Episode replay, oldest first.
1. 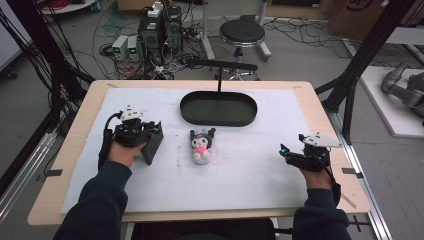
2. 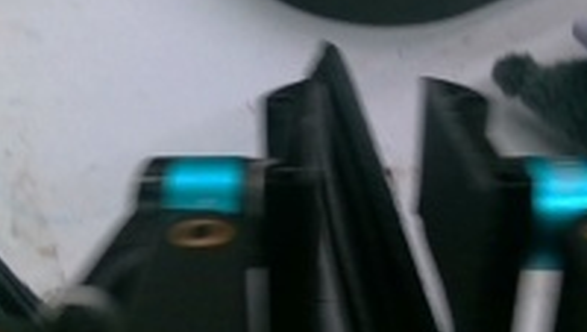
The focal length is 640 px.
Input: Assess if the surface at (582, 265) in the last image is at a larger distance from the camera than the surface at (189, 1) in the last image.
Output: no
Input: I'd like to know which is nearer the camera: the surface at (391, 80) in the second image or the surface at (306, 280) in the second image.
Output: the surface at (306, 280) in the second image
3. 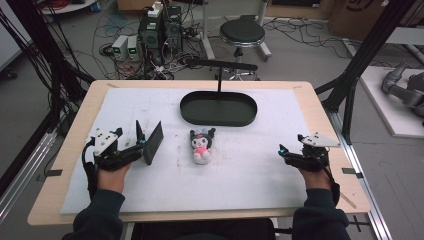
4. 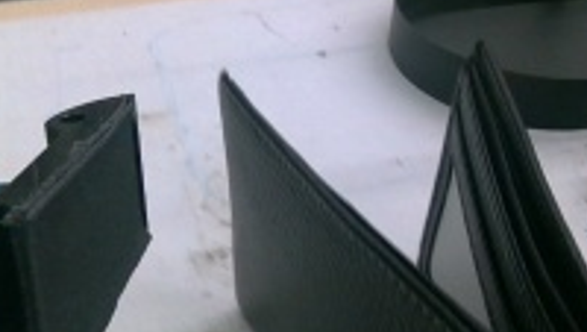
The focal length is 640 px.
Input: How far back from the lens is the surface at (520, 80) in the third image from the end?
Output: 22.4 cm
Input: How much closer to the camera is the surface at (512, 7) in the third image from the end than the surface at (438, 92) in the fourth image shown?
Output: 5.7 cm
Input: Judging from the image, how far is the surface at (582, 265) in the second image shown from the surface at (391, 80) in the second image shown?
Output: 18.3 cm
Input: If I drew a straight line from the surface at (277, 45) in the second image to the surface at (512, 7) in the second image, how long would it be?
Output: 10.4 cm
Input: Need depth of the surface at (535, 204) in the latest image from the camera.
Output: 11.4 cm
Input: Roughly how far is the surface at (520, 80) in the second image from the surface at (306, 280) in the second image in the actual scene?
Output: 16.4 cm
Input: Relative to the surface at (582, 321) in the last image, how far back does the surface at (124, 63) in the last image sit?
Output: 26.5 cm
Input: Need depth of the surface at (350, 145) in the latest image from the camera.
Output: 30.2 cm
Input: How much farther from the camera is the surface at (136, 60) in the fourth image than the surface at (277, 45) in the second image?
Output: 10.3 cm
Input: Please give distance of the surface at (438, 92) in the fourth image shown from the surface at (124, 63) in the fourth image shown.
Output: 17.4 cm
